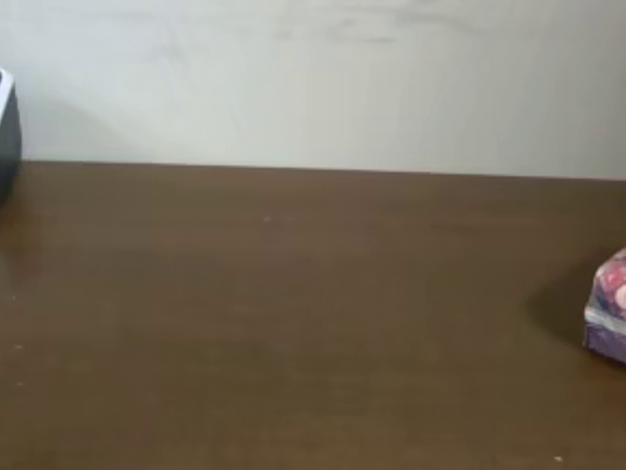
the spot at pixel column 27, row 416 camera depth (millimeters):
343
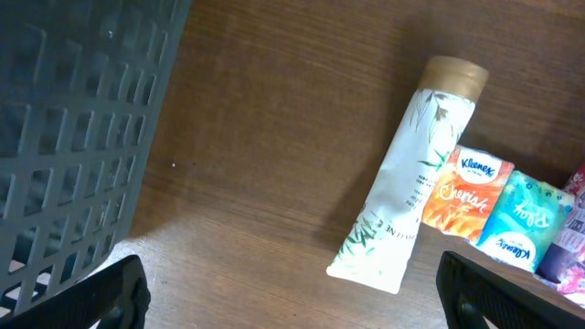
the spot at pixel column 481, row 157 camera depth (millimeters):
252
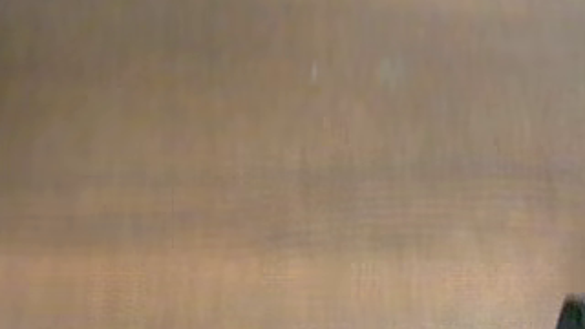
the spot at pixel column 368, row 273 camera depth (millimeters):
335
